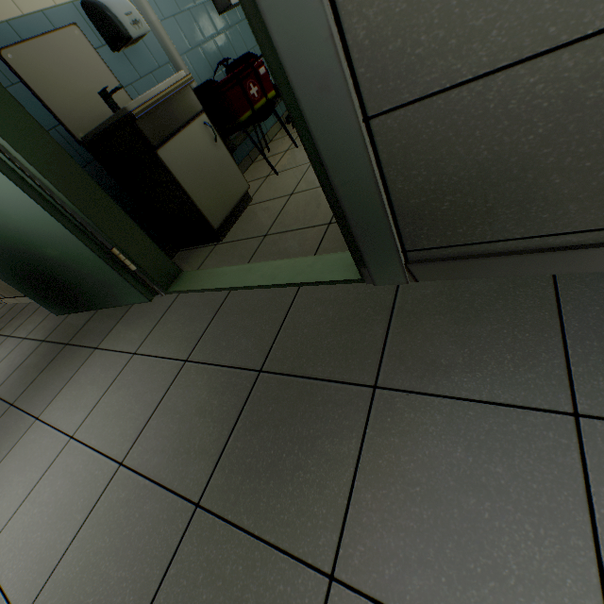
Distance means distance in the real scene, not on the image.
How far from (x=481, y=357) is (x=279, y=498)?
741 mm

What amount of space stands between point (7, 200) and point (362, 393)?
2.13m

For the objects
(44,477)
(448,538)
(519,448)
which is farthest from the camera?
(44,477)

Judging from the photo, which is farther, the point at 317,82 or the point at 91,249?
the point at 91,249

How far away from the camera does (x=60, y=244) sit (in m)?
1.87

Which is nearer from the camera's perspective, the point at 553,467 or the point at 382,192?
the point at 553,467

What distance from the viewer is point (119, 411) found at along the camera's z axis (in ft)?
5.00

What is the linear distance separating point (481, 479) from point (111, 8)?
10.7 ft

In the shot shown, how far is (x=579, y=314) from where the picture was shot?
0.87m

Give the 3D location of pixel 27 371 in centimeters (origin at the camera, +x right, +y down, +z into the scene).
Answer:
(-215, 54, 237)

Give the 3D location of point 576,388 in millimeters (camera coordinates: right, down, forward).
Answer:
(691, 218, 762)

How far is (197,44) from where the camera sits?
287 cm

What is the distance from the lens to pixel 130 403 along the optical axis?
60.0 inches

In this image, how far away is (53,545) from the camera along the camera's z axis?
1.15 metres

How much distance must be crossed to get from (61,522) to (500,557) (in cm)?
154

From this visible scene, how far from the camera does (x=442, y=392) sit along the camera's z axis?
90cm

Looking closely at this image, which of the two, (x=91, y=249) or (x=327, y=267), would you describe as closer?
(x=327, y=267)

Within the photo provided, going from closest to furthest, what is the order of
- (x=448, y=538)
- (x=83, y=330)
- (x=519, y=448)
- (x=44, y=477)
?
1. (x=448, y=538)
2. (x=519, y=448)
3. (x=44, y=477)
4. (x=83, y=330)

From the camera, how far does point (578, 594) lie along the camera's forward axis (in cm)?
56

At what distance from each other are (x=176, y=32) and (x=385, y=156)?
298 centimetres

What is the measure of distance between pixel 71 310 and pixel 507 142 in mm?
3209

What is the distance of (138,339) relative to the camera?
1925 millimetres

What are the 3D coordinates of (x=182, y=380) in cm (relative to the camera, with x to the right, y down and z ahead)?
(-58, 38, 146)
